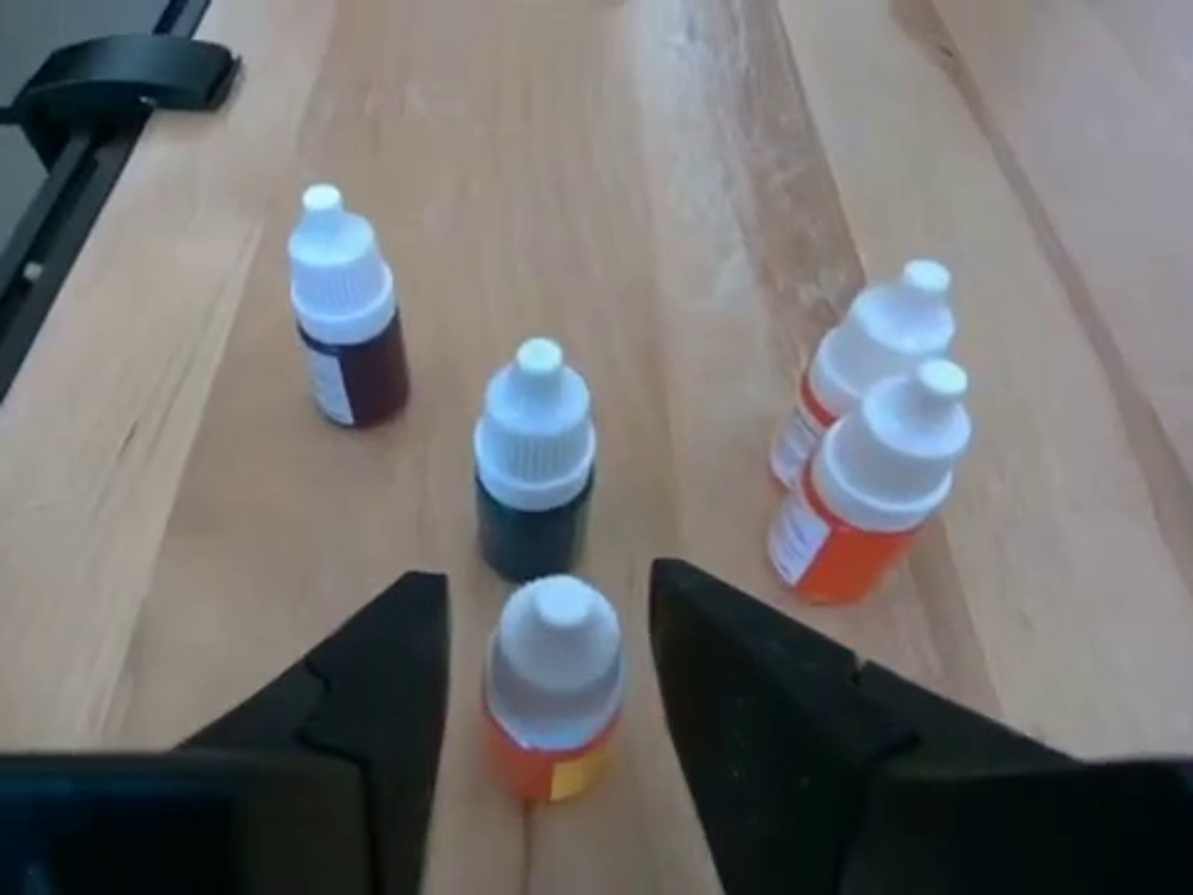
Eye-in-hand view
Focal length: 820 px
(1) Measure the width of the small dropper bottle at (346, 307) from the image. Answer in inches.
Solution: 0.7 inches.
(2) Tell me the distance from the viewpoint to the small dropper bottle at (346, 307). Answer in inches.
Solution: 5.4 inches.
